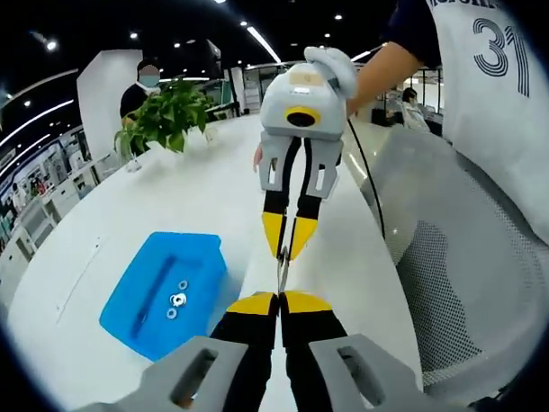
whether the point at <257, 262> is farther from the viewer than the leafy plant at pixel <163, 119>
No.

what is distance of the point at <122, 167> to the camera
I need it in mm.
865 mm.

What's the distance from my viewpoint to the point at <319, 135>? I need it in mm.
163 mm.

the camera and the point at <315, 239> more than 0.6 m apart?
No.

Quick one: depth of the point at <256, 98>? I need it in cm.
511.6 cm.

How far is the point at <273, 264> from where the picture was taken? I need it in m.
0.245 m.

